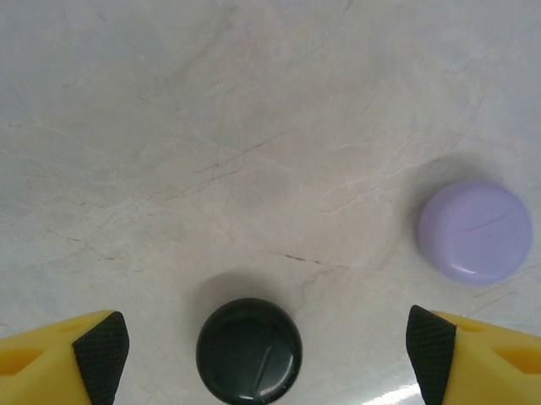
I'm curious how wide the closed lilac case seen at [475, 232] is.
[A] 14 mm [B] 26 mm [C] 49 mm [D] 93 mm
[C] 49 mm
Find the depth of the closed lilac case seen at [475, 232].
[A] 80 mm [B] 149 mm
[B] 149 mm
Depth estimate for the round black charging case seen at [249, 350], please.
[A] 148 mm [B] 689 mm [C] 319 mm
[A] 148 mm
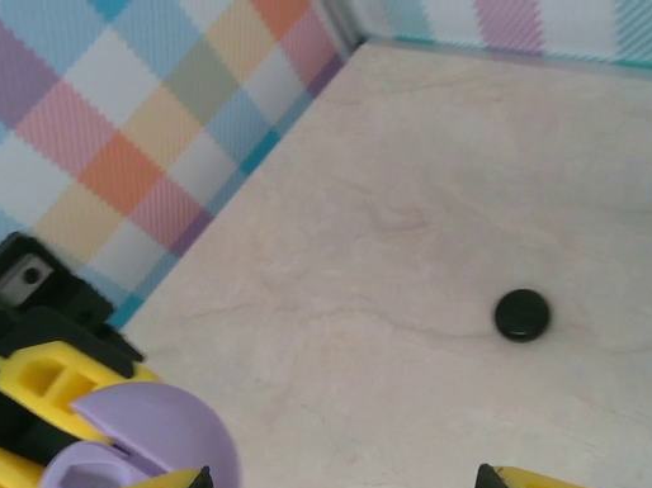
I'm curious how wide the black round case seen at [521, 316] is.
[A] 5 mm [B] 46 mm [C] 23 mm [D] 11 mm
[B] 46 mm
Find the depth of the black round case seen at [521, 316].
[A] 427 mm [B] 204 mm [C] 295 mm [D] 141 mm
[A] 427 mm
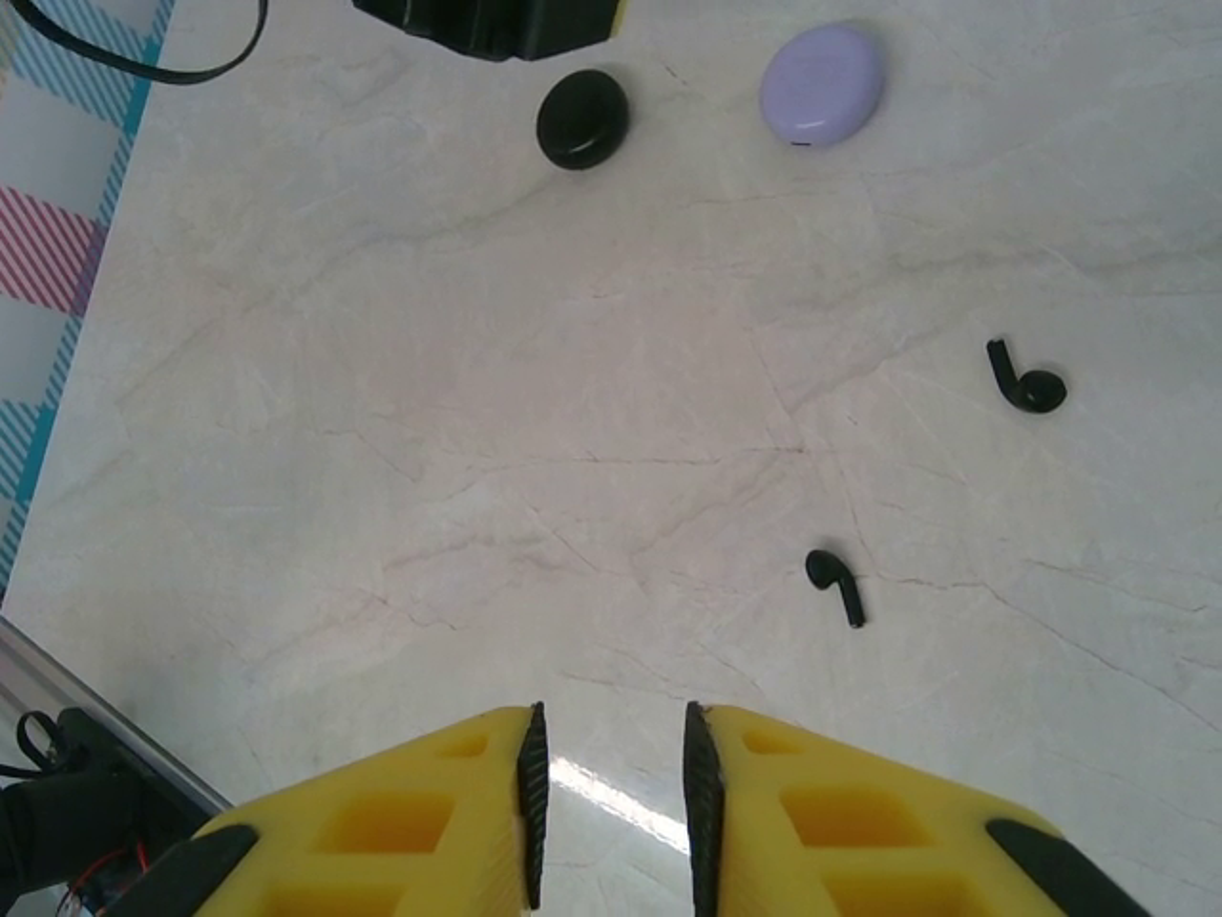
I'm curious how wide the black case seen at [583, 117] is.
[A] 32 mm [B] 49 mm
[B] 49 mm
Find the depth of the black case seen at [583, 117].
[A] 185 mm [B] 365 mm
[B] 365 mm
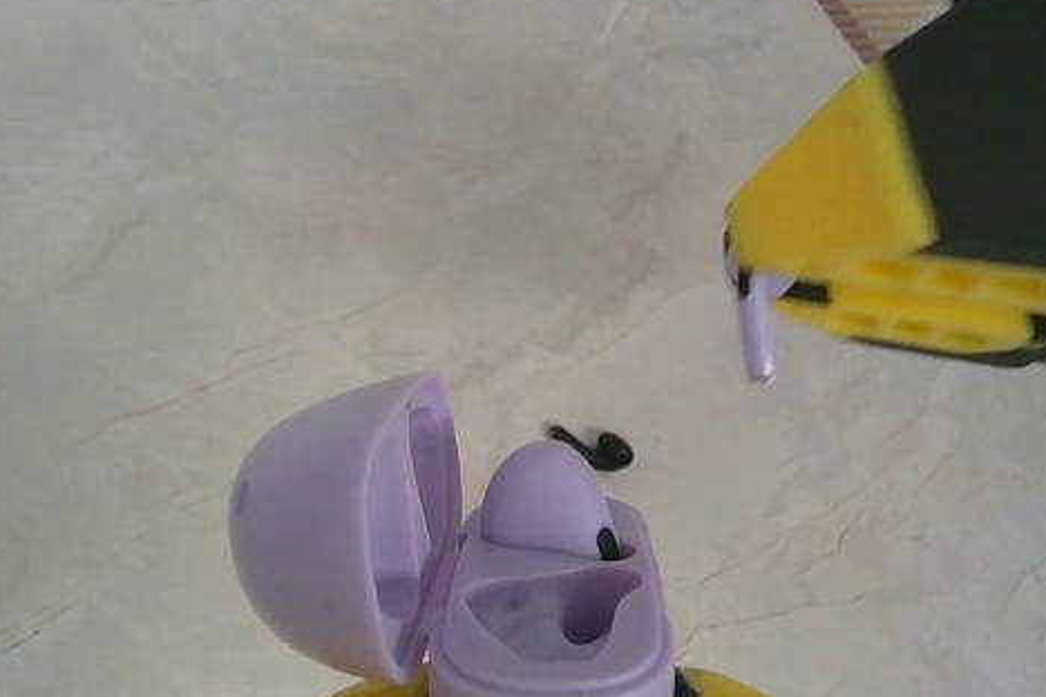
I'm curious how wide the seated lilac earbud seen at [537, 497] is.
12 mm.
Find the depth of the seated lilac earbud seen at [537, 497].
[A] 83 mm [B] 39 mm
[A] 83 mm
